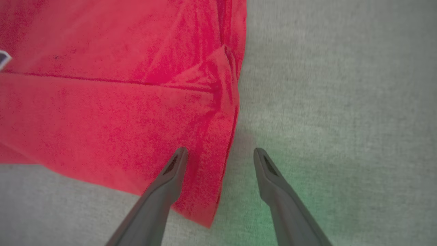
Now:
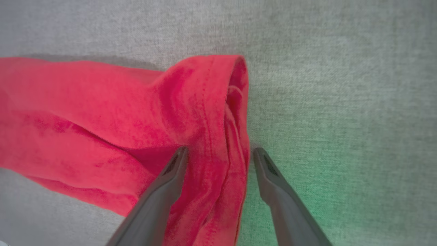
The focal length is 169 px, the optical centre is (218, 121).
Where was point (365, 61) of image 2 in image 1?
[335, 146]
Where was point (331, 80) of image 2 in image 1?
[311, 158]
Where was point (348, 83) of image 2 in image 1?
[323, 161]
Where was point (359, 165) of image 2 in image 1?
[331, 228]
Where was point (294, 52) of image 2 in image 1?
[284, 133]
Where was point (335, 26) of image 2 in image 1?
[314, 117]
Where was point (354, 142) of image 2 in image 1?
[327, 209]
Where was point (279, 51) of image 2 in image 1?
[273, 130]
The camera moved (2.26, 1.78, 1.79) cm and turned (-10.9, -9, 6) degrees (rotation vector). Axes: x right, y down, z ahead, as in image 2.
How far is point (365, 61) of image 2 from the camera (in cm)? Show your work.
Same point in image 1: (335, 146)
Lens distortion: small
Corrected for the turn = (335, 146) rotated by (10.9, 9, -6) degrees = (379, 99)
Disparity in y = 99 − 61 = 38 px
Pixels from centre = 99 − 121 = -22 px
Depth = (focal length × move down − pixels from centre × move ahead) / disparity = (169 × 1.78 − (-22) × 1.79) / 38 = (300.82 − (-39.38)) / 38 = 340.2 / 38 = 9.0 cm
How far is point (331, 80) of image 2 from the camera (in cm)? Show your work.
Same point in image 1: (311, 158)
Lens distortion: small
Corrected for the turn = (311, 158) rotated by (10.9, 9, -6) degrees = (349, 115)
Disparity in y = 115 − 80 = 35 px
Pixels from centre = 115 − 121 = -6 px
Depth = (focal length × move down − pixels from centre × move ahead) / disparity = (169 × 1.78 − (-6) × 1.79) / 35 = (300.82 − (-10.74)) / 35 = 311.56 / 35 = 8.9 cm
